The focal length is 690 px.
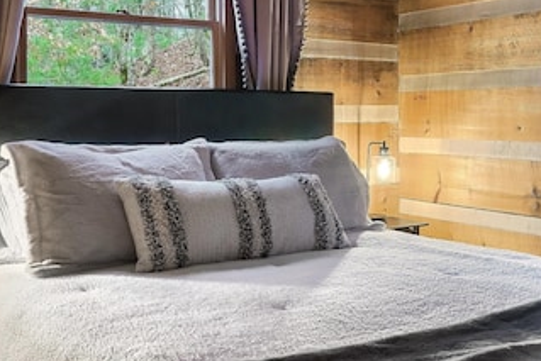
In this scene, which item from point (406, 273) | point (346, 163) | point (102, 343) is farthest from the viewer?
point (346, 163)

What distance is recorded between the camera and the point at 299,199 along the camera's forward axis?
2.52 m

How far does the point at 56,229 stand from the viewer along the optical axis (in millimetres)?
2256

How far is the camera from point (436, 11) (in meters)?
3.80

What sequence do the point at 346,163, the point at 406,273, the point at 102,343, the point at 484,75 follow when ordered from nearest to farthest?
1. the point at 102,343
2. the point at 406,273
3. the point at 346,163
4. the point at 484,75

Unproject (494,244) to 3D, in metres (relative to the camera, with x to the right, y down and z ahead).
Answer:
(1.15, 0.33, 3.51)

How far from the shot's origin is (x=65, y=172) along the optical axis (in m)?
2.36

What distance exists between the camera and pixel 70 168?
238 centimetres

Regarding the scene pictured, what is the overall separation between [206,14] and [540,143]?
1.75 m

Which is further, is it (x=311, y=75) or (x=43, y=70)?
(x=311, y=75)

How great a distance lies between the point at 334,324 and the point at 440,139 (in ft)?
7.98

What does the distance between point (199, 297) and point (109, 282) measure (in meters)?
0.34

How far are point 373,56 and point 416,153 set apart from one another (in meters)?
0.62

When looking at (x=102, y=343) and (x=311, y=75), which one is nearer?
(x=102, y=343)

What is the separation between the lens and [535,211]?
130 inches

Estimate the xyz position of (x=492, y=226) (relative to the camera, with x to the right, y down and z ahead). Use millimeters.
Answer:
(1150, 236, 3523)

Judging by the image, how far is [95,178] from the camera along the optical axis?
2380mm

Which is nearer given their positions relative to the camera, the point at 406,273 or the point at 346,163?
the point at 406,273

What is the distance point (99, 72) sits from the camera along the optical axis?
3.13 meters

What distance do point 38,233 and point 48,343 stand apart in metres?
0.66

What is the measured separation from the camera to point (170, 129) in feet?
10.1

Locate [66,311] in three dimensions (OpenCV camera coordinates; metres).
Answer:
(-0.50, 0.32, 1.77)

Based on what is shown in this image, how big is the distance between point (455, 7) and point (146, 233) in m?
2.30
